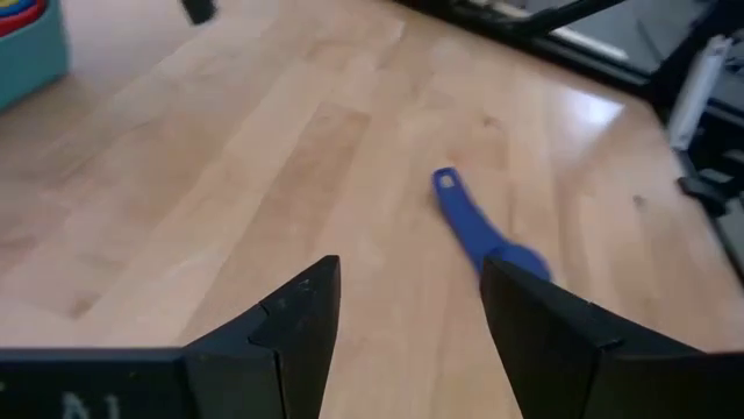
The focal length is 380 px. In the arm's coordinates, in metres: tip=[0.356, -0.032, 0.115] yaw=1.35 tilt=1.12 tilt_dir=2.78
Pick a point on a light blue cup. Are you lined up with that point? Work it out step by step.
Light blue cup: at (35, 58)
Going straight down, the gripper lands at: (329, 401)
Gap right in the picture ≈ -0.224 m
Gap up in the picture ≈ 0.184 m
Picture right, in the arm's axes = (cos(yaw), sin(yaw)) = (cos(1.35), sin(1.35)) = (0.219, 0.976)
Picture up, in the arm's axes = (-sin(yaw), cos(yaw)) = (-0.976, 0.219)
Move = gap right * picture right + gap up * picture up = -0.224 * (0.219, 0.976) + 0.184 * (-0.976, 0.219) = (-0.229, -0.178) m
Goal = tip + move = (0.356, -0.032) + (-0.229, -0.178) = (0.127, -0.210) m
Distance to move = sqrt((-0.229)^2 + (-0.178)^2) = 0.290 m
Lined up (within 0.02 m)? 0.290 >= 0.02, so no
